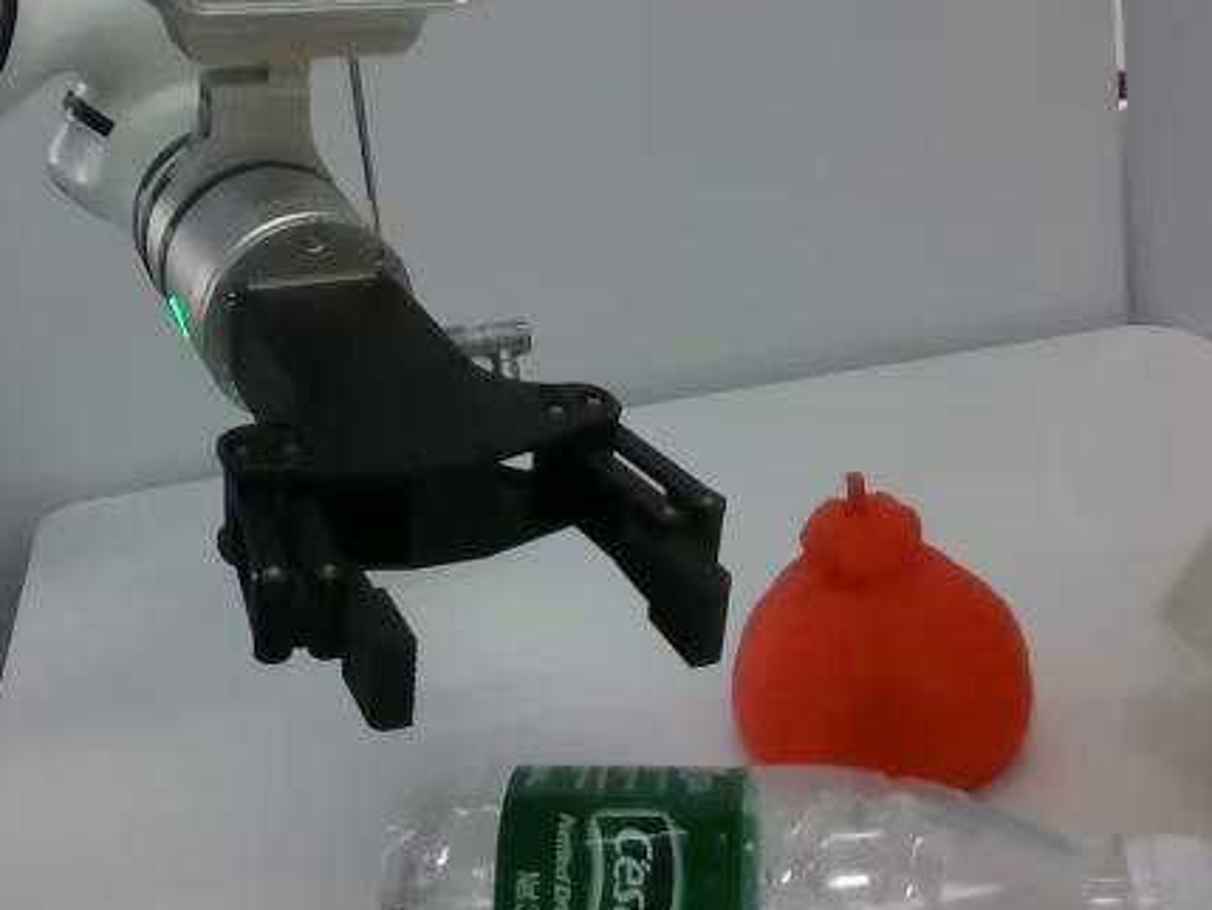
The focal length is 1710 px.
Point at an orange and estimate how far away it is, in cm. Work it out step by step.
Location: (888, 645)
Endpoints: (751, 611), (1026, 646)
Span in pixels = sqrt((1026 - 751)^2 + (646 - 611)^2) = 277 px
Real span: about 7.5 cm
Depth = focal length * real span / span in pixels = 1710 * 7.5 / 277 = 46.3 cm
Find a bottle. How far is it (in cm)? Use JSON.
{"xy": [800, 871], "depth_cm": 35.5}
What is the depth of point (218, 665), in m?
0.629
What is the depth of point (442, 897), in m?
0.371
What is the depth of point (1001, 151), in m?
0.905
